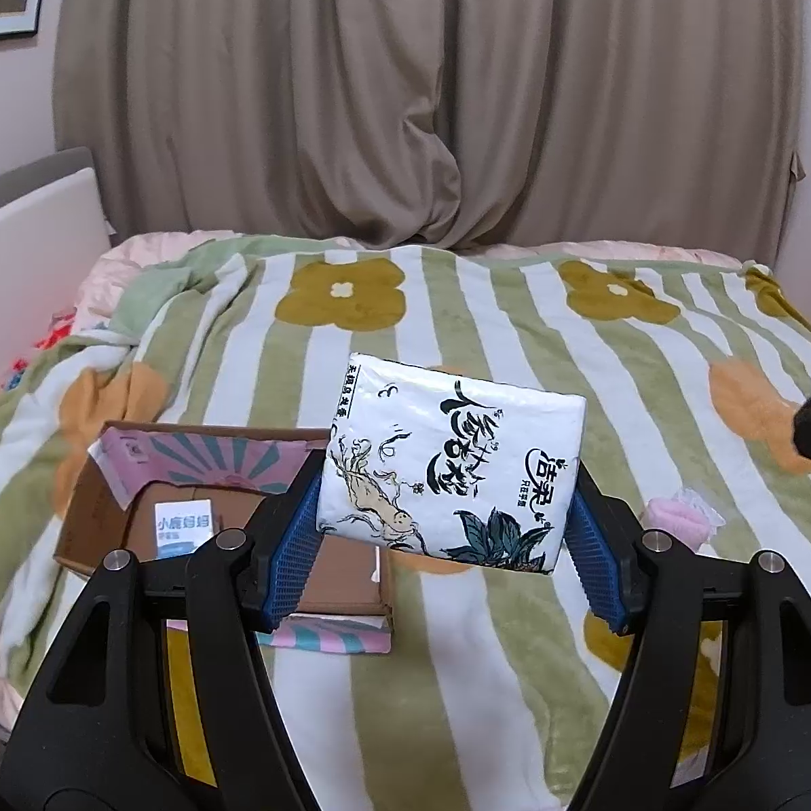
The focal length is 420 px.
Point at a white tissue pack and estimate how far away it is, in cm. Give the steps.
Location: (443, 465)
Endpoints: (329, 442), (573, 489)
Size in the image = sqrt((573 - 329)^2 + (489 - 442)^2) = 248 px
Actual size: about 6.0 cm
Depth = focal length * actual size / size in the image = 420 * 6.0 / 248 = 10.2 cm
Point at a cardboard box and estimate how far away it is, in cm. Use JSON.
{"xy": [349, 579], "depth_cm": 34.2}
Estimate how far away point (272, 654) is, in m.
0.269
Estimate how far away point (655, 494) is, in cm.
43.6
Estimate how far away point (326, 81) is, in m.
0.795
